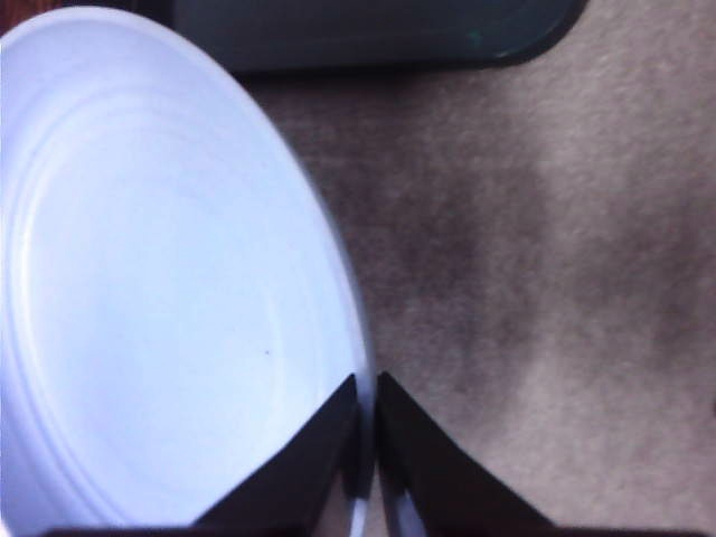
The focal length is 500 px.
Query: How far back from the spot at <403, 502> is the spot at <687, 350> along the optical axis? Reply in plain English.
Result: I'd say 2.2 inches.
Query: Tell me which of the spot at <336, 479> and the spot at <667, 326> is more distant from the lens. Reply in plain English.
Result: Farther: the spot at <667, 326>
Query: How far does the camera sit from the spot at <173, 508>? Reply in plain English.
Result: 6.7 inches from the camera.
